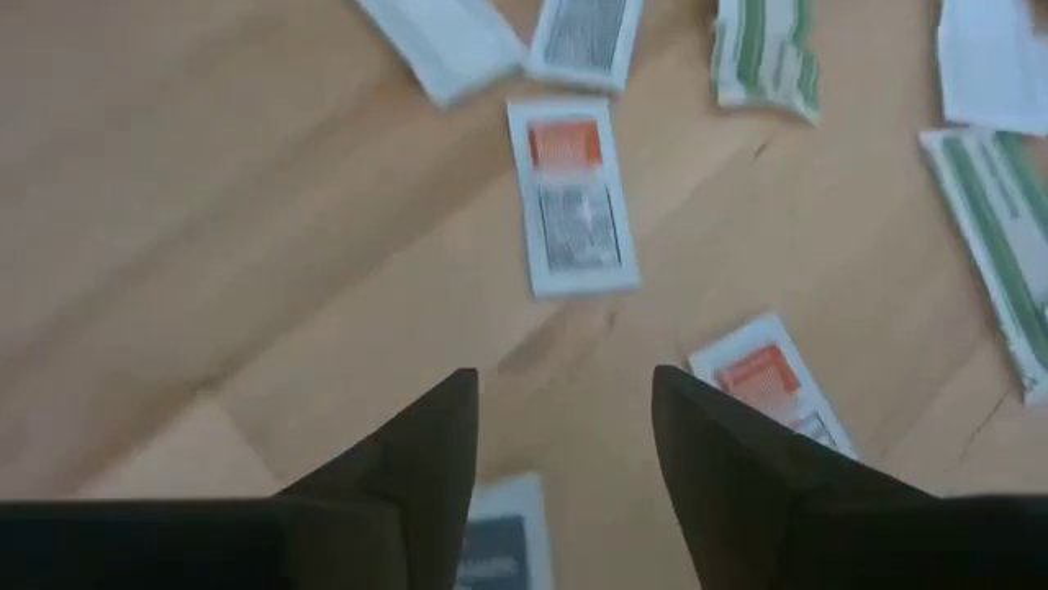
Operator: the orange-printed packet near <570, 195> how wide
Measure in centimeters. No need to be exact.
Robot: 3
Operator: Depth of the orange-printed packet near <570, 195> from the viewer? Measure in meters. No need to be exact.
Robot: 0.16
